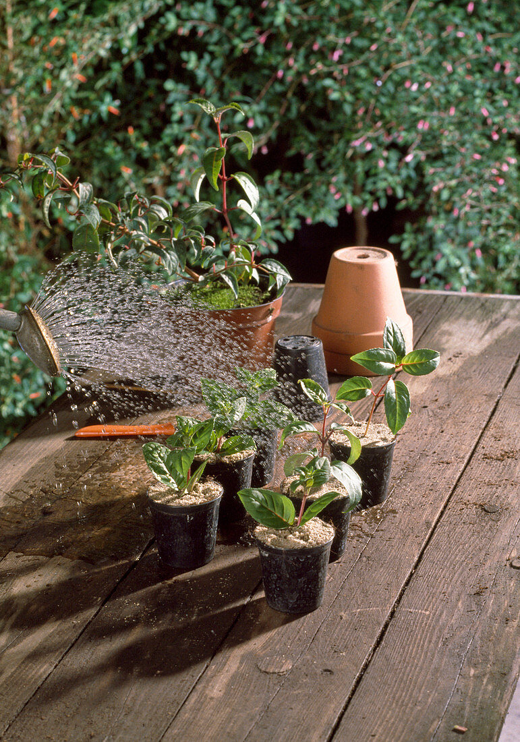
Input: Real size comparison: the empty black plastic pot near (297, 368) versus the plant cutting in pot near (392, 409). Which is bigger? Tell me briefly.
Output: The plant cutting in pot, in real size.
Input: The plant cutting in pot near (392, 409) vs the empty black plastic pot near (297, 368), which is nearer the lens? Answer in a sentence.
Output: The plant cutting in pot is the nearer one.
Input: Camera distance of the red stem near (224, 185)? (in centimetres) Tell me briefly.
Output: Roughly 144 cm.
